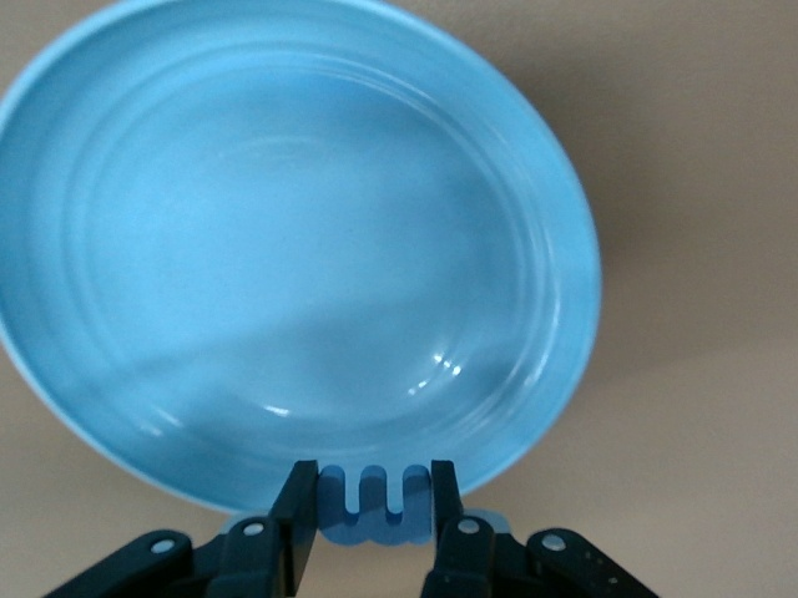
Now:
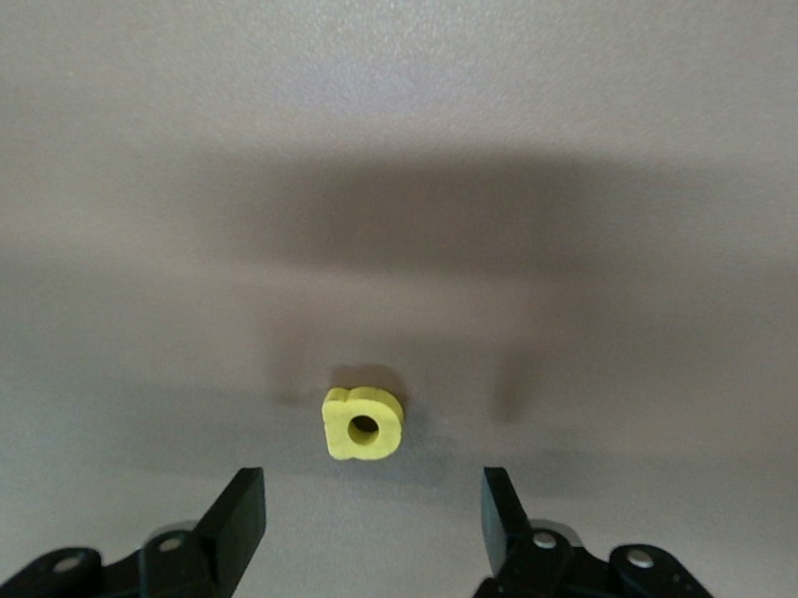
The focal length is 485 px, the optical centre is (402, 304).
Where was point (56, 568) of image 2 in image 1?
on the gripper
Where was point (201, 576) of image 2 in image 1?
on the gripper
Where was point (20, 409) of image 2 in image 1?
[722, 415]
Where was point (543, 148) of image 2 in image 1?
out of view
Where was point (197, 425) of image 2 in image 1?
out of view
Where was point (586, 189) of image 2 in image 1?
out of view
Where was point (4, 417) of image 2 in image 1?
[707, 426]
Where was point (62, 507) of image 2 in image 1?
[735, 479]
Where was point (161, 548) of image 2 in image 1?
on the gripper
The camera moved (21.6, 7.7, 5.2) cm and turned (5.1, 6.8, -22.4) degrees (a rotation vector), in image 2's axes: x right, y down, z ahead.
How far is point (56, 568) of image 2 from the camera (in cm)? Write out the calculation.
Same point in image 1: it moves with the camera, so can't triangulate
Depth by eye ≈ 9.9 cm
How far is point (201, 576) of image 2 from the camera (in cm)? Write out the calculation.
Same point in image 1: it moves with the camera, so can't triangulate
Depth by eye ≈ 9.2 cm
